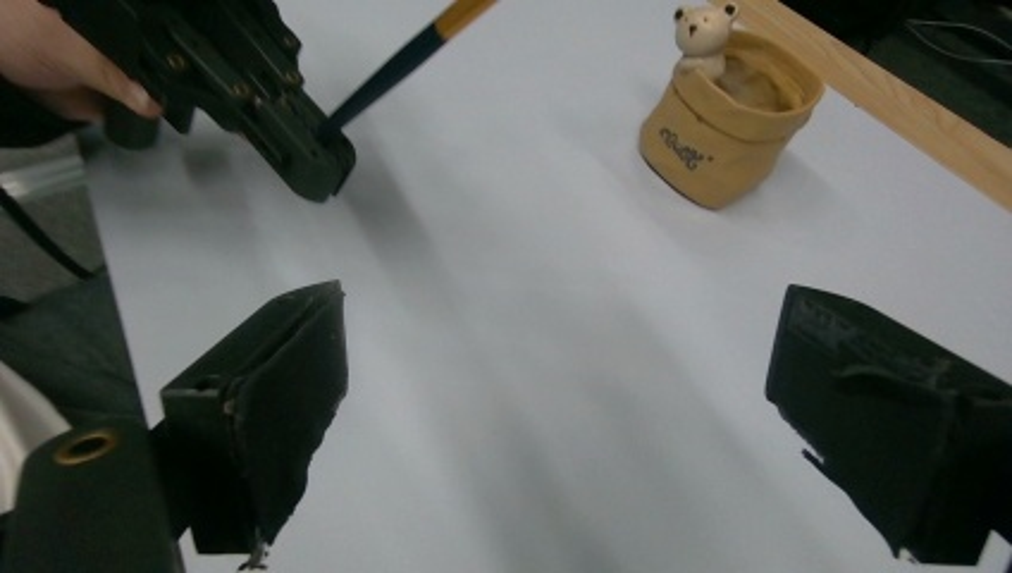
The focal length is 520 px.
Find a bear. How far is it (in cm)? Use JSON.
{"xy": [712, 29], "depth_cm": 26.3}
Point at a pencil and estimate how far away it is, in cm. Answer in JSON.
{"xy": [416, 56], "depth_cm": 16.2}
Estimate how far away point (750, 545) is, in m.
0.223
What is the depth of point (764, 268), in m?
0.304
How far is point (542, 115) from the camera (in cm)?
36.9
